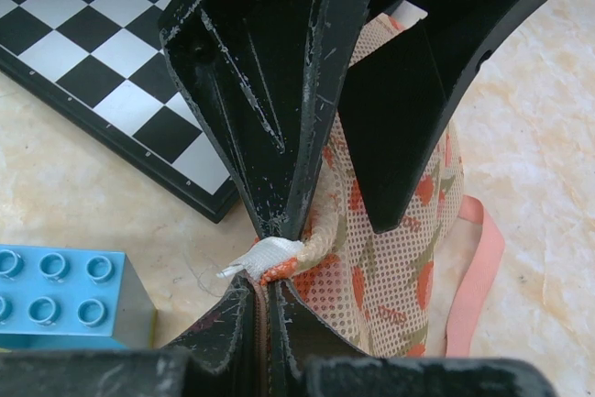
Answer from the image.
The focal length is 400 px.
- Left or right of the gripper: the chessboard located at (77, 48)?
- left
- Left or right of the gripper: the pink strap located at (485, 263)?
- right
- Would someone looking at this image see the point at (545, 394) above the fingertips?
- no
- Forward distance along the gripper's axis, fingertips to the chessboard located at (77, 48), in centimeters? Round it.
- about 21 centimeters
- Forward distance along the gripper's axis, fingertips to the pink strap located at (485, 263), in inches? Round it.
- about 4 inches
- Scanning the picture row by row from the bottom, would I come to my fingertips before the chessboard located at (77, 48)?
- yes
